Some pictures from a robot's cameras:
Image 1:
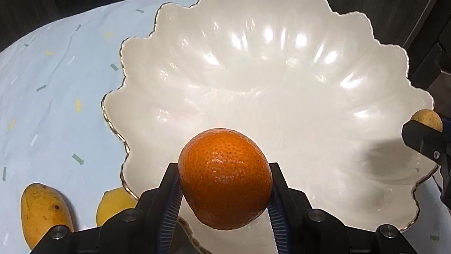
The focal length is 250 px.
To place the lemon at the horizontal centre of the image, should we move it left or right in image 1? right
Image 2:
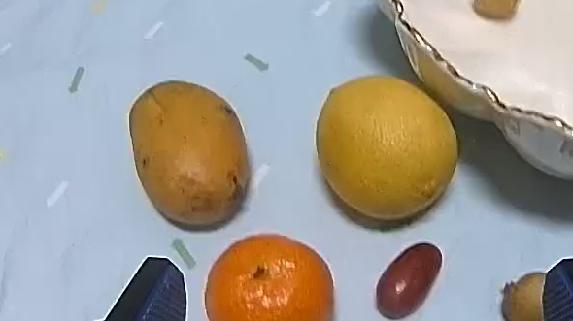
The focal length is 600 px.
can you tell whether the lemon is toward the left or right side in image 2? right
